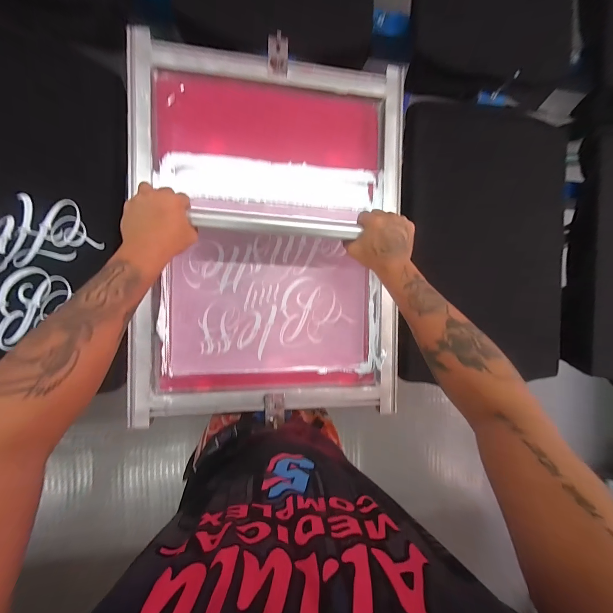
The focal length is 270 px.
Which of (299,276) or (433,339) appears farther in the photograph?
(299,276)

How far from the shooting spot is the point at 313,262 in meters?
0.575

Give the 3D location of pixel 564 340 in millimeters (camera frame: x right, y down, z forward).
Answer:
(730, 96, 762)

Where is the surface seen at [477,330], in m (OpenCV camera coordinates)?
(0.227, 0.032, 0.358)

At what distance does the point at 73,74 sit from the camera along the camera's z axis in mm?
582

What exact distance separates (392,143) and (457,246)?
0.379 meters

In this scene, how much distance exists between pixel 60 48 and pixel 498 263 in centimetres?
108.0

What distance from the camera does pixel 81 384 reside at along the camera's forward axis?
28.2 centimetres

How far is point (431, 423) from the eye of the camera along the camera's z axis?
1479mm

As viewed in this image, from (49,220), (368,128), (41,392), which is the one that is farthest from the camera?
(368,128)

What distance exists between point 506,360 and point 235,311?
454 millimetres

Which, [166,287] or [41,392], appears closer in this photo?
[41,392]

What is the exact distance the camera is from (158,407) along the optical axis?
1.696ft

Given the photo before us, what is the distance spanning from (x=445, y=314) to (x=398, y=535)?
26.1 centimetres

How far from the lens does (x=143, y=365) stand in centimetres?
50.7

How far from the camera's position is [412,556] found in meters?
0.207

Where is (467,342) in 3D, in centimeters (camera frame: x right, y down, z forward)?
(20.6, 4.7, 34.4)

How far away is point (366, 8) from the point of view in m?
0.570

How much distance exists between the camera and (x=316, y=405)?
1.851ft

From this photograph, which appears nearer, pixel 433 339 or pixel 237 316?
pixel 433 339

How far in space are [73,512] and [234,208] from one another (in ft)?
5.387

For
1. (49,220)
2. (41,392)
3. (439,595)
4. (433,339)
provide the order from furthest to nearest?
(49,220)
(433,339)
(41,392)
(439,595)

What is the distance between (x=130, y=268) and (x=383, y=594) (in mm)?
401
